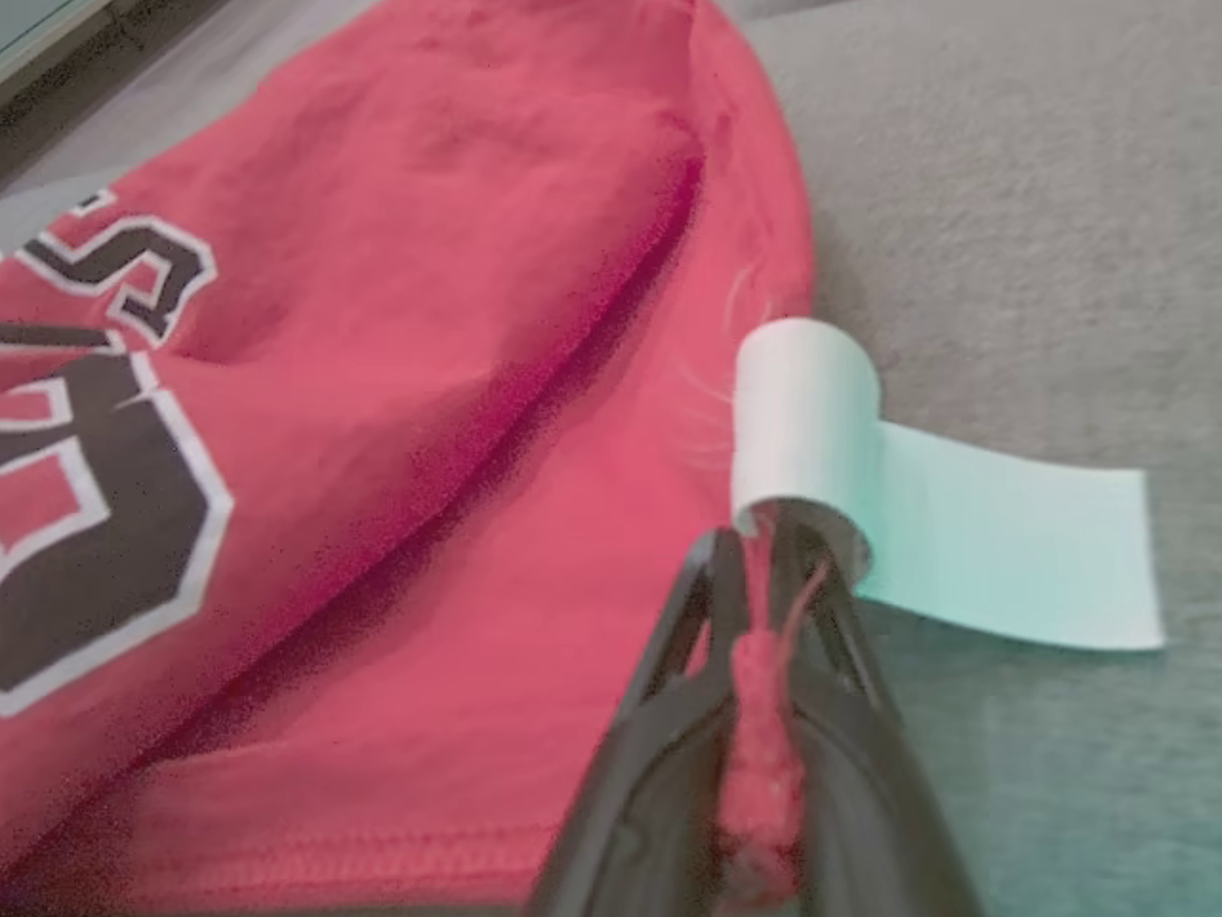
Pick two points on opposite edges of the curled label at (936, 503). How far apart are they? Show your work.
Real size: about 5.2 cm
Opposite edges: (736, 409), (1159, 608)
Size in pixels = sqrt((1159 - 736)^2 + (608 - 409)^2) = 467 px
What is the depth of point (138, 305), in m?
0.17
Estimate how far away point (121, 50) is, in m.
2.15
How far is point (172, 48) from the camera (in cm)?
200.5
